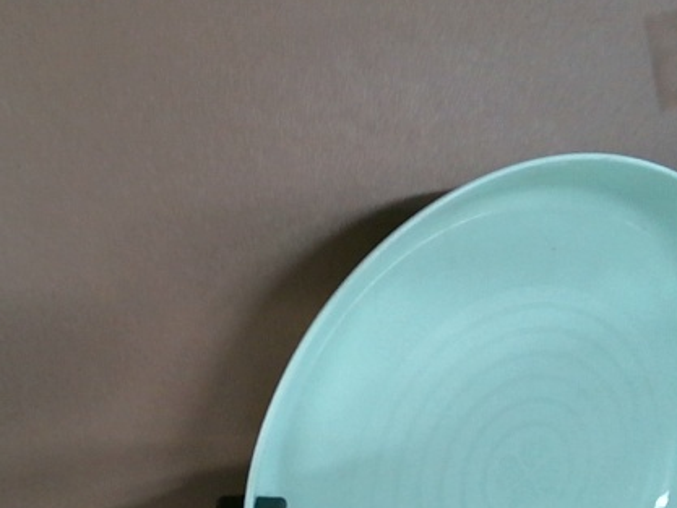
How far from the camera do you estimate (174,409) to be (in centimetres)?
16.4

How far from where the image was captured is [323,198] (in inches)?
6.89

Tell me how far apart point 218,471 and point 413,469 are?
0.174 ft

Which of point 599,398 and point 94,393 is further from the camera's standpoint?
point 599,398

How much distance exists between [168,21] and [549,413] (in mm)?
149

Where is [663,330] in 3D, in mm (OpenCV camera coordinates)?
(95, 23, 190)

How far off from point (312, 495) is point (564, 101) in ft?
0.447

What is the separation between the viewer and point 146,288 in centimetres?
16.1

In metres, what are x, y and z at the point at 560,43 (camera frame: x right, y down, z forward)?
(0.066, -0.062, 0.196)

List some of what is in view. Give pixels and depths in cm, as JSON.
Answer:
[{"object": "plate", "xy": [546, 419], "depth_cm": 18.2}]

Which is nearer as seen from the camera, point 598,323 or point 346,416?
point 346,416

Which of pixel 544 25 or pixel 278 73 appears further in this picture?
pixel 544 25

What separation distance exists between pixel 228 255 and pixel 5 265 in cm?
5.6

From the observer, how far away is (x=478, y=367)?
0.566 feet

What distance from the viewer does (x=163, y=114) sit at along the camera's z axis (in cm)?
16.2

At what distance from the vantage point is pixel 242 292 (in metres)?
0.169

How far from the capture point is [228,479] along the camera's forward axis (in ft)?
0.551

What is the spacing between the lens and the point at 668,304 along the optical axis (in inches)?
7.42
